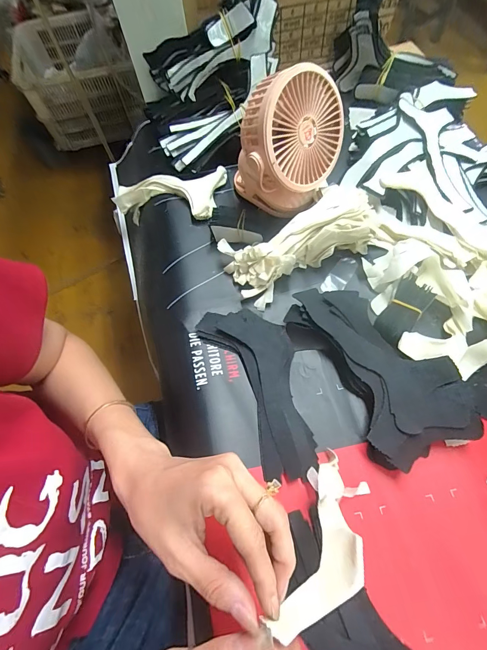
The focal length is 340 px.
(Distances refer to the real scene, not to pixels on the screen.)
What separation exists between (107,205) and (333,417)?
1.320 metres

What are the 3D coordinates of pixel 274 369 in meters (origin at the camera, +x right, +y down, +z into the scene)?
(0.034, 0.050, 0.375)

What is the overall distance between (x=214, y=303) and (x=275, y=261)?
0.308 ft

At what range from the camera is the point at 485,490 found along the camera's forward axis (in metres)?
0.320

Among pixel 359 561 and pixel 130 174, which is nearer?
pixel 359 561

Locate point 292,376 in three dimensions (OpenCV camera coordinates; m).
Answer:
(0.056, 0.058, 0.383)

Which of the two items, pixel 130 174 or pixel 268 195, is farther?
pixel 130 174

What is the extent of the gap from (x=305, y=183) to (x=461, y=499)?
1.234 ft

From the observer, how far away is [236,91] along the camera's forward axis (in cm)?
54.3

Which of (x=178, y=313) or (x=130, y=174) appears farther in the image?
(x=130, y=174)

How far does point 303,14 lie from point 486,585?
2.534 feet

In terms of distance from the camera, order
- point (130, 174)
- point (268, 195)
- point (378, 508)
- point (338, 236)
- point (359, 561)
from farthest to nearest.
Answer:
point (130, 174) > point (268, 195) > point (338, 236) > point (378, 508) > point (359, 561)

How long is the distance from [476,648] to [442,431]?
170mm

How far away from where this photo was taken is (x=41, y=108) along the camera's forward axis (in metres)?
1.292

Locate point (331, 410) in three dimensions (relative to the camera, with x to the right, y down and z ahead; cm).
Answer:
(9.6, 9.3, 36.6)

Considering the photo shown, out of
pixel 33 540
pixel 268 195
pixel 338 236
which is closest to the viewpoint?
pixel 33 540

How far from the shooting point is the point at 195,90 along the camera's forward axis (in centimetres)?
52.1

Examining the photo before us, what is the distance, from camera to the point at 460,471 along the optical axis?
12.94 inches

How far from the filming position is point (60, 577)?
0.853ft

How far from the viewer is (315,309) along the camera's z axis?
1.282 ft

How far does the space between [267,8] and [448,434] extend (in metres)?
0.579

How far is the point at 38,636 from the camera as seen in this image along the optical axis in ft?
0.773

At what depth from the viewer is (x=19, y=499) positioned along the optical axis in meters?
0.218
